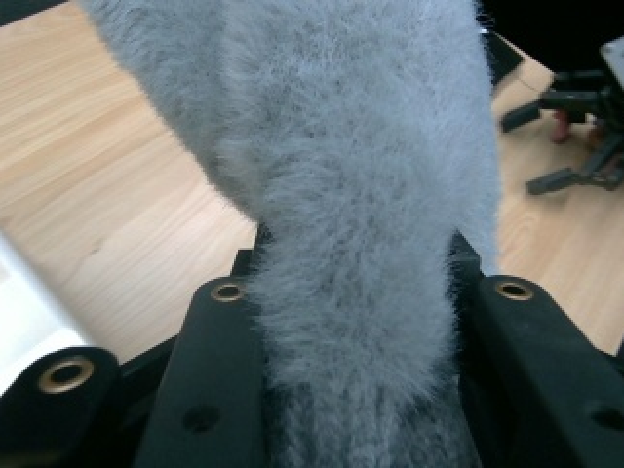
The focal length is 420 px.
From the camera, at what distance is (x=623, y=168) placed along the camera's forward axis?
1.179ft

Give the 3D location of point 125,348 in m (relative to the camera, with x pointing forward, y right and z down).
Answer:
(0.288, -0.126, 0.077)

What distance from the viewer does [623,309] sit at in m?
0.372

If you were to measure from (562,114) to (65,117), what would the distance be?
47.8 cm

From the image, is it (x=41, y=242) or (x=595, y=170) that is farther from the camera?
(x=595, y=170)

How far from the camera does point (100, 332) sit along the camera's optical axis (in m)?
0.291

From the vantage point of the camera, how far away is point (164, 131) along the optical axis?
1.237 feet

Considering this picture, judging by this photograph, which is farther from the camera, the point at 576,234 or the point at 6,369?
the point at 576,234

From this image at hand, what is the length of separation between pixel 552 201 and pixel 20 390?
1.505 feet

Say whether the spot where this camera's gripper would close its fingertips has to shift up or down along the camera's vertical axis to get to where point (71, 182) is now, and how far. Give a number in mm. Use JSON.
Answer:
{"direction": "up", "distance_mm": 43}

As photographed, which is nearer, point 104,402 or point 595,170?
point 104,402

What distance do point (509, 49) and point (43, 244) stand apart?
0.516 m

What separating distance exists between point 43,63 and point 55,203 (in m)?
0.155

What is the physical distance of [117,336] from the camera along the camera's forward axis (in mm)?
291

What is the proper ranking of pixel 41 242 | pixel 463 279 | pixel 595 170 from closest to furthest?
1. pixel 463 279
2. pixel 41 242
3. pixel 595 170

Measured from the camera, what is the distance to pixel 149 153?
0.363 meters

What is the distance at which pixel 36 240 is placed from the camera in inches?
12.31

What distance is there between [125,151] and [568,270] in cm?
40.6

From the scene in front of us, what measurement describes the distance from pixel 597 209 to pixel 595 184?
0.198 ft

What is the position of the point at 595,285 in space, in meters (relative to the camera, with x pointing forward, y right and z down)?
(0.378, 0.258, 0.047)

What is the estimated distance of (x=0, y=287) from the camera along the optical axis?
0.945ft

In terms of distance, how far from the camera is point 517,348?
6.1 cm

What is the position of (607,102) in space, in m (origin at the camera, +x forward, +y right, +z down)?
(0.375, 0.266, -0.119)

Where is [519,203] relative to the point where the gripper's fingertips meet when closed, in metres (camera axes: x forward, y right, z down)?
(0.296, 0.190, -0.031)

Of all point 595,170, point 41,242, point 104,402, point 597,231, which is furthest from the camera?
point 597,231

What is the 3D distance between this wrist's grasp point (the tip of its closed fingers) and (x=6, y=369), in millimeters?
269

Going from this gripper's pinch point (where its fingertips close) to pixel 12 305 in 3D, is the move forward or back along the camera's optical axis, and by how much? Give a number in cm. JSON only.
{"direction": "forward", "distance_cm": 17.3}
